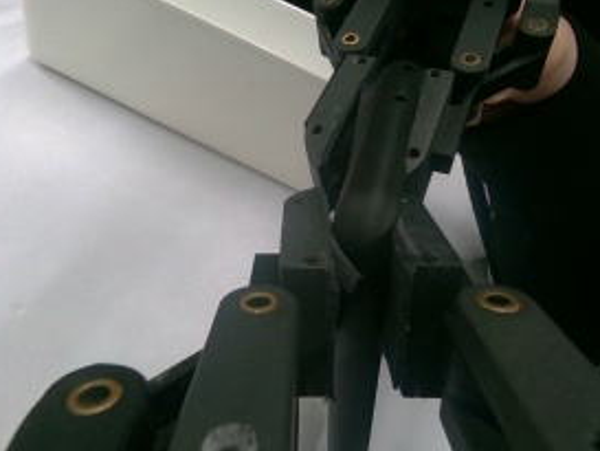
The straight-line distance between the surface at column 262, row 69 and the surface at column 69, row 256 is 16.0 cm.
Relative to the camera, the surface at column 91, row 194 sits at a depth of 29.1 cm.
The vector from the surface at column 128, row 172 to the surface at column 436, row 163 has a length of 23.9 cm.
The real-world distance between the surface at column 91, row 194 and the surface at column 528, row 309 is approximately 27.5 cm.
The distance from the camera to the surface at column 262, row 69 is 30.3 cm.
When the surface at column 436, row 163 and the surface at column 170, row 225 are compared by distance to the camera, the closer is the surface at column 436, row 163.
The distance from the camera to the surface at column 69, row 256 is 25.6 cm.
